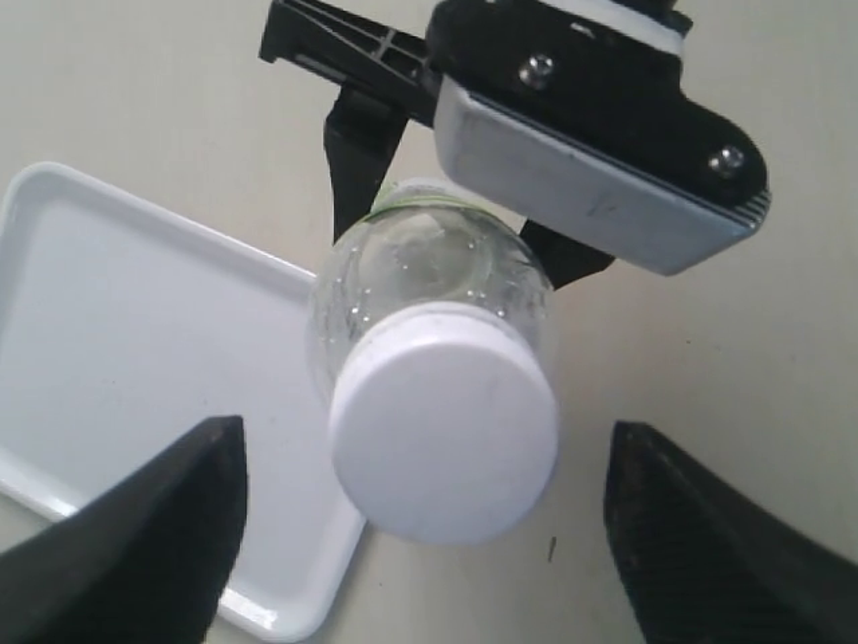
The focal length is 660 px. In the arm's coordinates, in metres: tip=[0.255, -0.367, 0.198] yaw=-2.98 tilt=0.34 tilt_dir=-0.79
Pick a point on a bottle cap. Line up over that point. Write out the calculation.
Bottle cap: pixel (445, 423)
Where the gripper would land: (435, 468)
Gap right in the picture: about 0.004 m
Gap up in the picture: about 0.012 m
Picture right, in the arm's axes = (cos(yaw), sin(yaw)) = (cos(-2.98), sin(-2.98)) = (-0.987, -0.161)
Picture up, in the arm's axes = (-sin(yaw), cos(yaw)) = (0.161, -0.987)
Move = gap right * picture right + gap up * picture up = 0.004 * (-0.987, -0.161) + 0.012 * (0.161, -0.987) = (-0.002, -0.012) m
Goal = tip + move = (0.255, -0.367) + (-0.002, -0.012) = (0.253, -0.379) m
Distance to move = sqrt((-0.002)^2 + (-0.012)^2) = 0.012 m
Lined up to begin with (within 0.02 m)? 0.012 < 0.02, so yes
